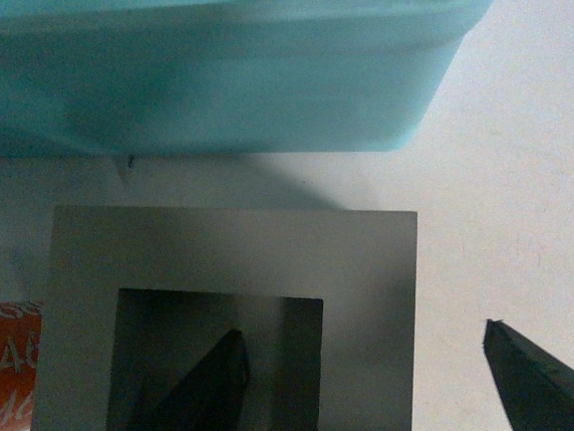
Q1. How far in front of the tool tip does the orange cylinder at pixel (17, 320) sit along the approach axis, ignoring sideways offset in m? Reply in plain English.
A1. Roughly 0.030 metres ahead of the tips.

Q2. What's the lateral misalignment of the orange cylinder at pixel (17, 320) relative to the jaws in m? Reply in plain English.
A2. Close to 0.111 metres left.

